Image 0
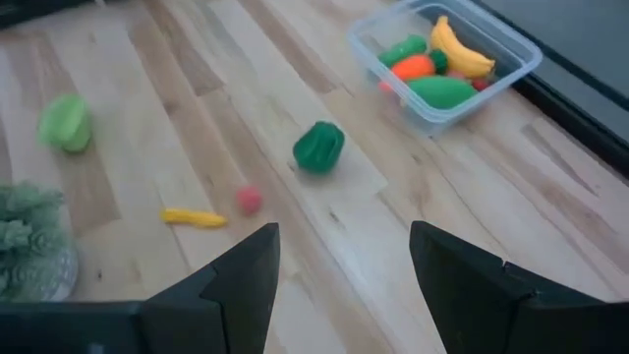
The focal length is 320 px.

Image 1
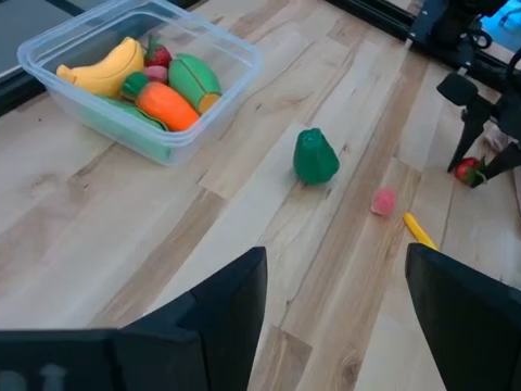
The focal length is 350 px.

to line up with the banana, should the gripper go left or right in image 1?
left
